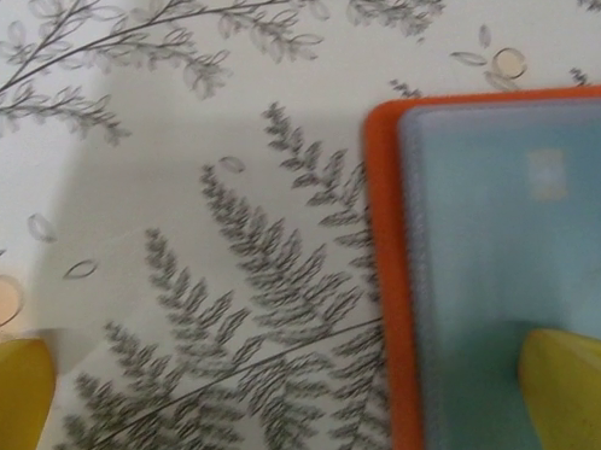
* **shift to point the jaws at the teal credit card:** Right: 5.1 cm / up: 2.3 cm.
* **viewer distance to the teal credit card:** 9.9 cm.
